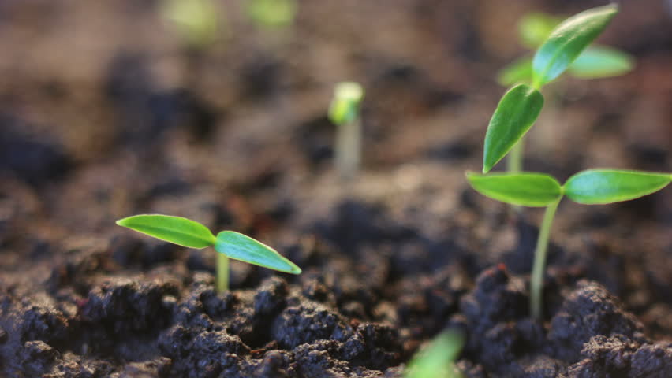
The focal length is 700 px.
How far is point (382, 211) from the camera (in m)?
0.16
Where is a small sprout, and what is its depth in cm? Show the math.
Location: (208, 239)
Endpoints: (117, 220), (300, 271)
Apparent span = √((300 - 117)² + (271 - 220)²) = 190 px
Real span ≈ 3.0 cm
Depth = focal length × real span / apparent span = 700 × 3.0 / 190 = 11.1 cm
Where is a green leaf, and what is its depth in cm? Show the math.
Location: (170, 229)
Endpoints: (117, 220), (214, 239)
Apparent span = √((214 - 117)² + (239 - 220)²) = 99 px
Real span ≈ 1.6 cm
Depth = focal length × real span / apparent span = 700 × 1.6 / 99 = 11.3 cm
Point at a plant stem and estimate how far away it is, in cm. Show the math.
Location: (541, 261)
Endpoints: (533, 316), (558, 198)
Apparent span = √((558 - 533)² + (316 - 198)²) = 121 px
Real span ≈ 2.1 cm
Depth = focal length × real span / apparent span = 700 × 2.1 / 121 = 12.1 cm
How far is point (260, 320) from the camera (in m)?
0.12
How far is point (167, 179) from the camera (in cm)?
16.8
